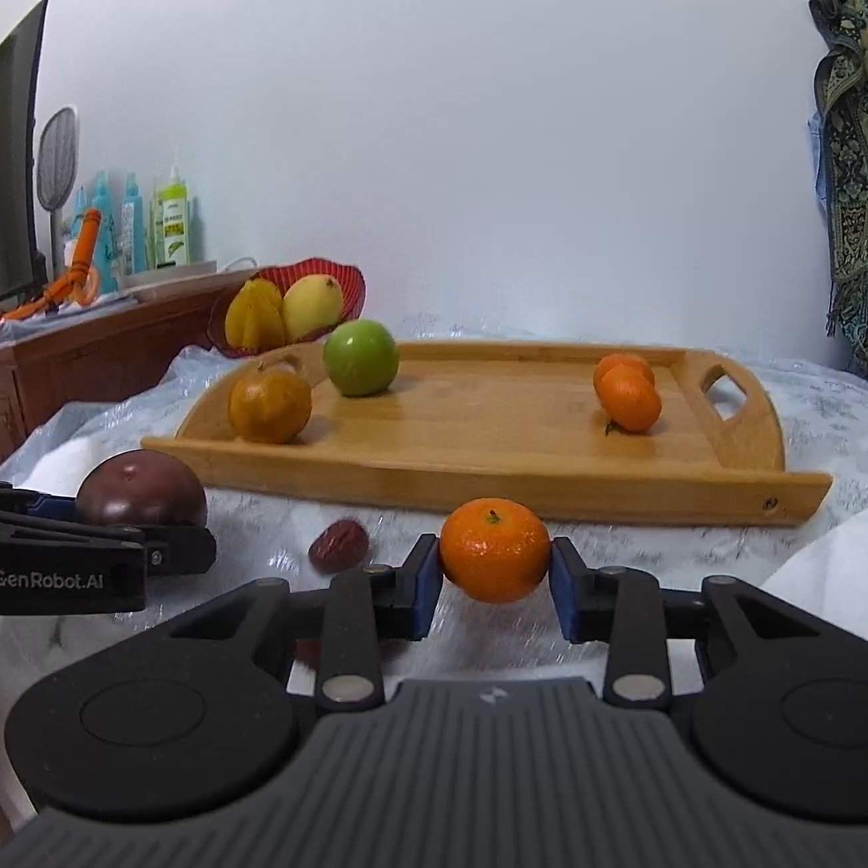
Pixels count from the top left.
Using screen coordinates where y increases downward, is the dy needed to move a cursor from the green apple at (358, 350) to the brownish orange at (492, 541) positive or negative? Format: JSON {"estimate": "positive"}
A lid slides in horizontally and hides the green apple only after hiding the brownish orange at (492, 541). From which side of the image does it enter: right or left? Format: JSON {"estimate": "right"}
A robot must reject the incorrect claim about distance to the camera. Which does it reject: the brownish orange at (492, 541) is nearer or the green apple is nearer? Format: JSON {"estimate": "the green apple is nearer"}
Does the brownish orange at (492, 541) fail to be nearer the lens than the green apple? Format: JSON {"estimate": "no"}
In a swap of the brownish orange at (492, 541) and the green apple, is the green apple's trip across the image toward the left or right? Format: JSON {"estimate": "right"}
